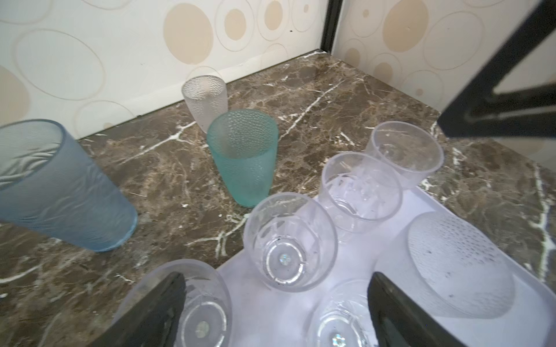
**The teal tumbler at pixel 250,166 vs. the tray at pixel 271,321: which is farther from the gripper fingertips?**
the tray

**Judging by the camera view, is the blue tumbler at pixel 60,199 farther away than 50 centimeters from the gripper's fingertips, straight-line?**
no

